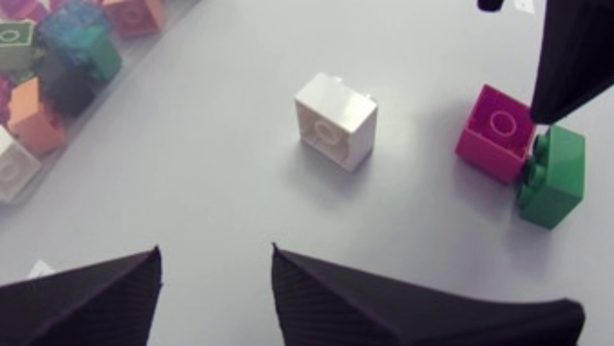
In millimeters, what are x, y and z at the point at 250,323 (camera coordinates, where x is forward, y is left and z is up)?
(158, 21, -61)

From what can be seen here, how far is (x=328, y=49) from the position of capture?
23.0 cm

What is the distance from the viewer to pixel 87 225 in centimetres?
18.4

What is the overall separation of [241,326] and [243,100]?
0.386 feet

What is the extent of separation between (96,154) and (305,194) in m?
0.118

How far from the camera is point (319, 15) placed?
246mm

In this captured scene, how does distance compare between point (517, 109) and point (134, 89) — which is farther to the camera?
point (134, 89)

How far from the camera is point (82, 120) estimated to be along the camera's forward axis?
21.3 centimetres

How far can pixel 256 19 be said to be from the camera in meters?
0.250

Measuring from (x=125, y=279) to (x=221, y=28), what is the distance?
21.2 cm

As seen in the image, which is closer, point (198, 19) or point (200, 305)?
point (200, 305)

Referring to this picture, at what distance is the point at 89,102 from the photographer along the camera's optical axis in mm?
213

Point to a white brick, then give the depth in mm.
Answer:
(337, 122), 166 mm

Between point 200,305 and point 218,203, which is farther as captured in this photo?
point 218,203

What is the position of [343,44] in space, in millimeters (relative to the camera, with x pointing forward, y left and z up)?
(232, -23, 74)

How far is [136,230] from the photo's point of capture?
0.594ft

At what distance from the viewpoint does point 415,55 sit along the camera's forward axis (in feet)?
0.732

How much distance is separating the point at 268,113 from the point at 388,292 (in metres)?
0.155
